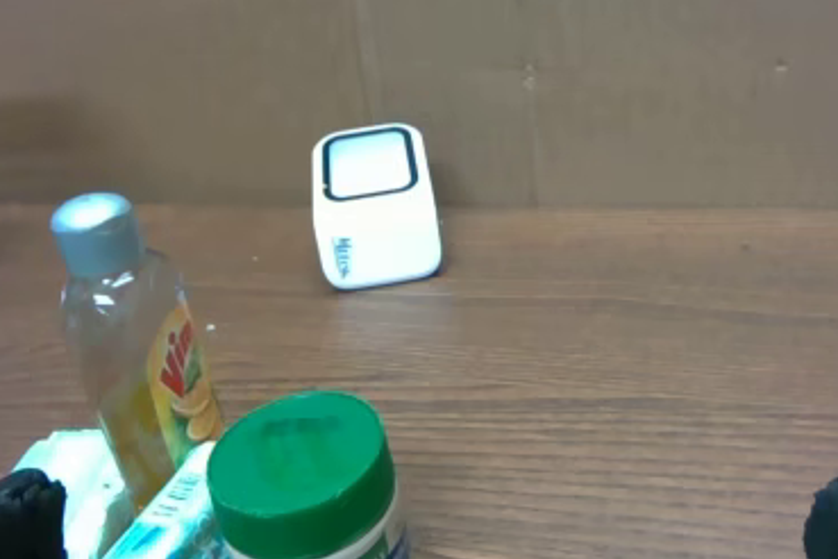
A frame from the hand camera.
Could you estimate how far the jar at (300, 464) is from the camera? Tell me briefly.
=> Its depth is about 263 mm.
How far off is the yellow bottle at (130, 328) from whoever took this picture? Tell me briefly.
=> 305 mm from the camera.
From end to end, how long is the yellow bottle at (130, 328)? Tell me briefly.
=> Around 124 mm long.
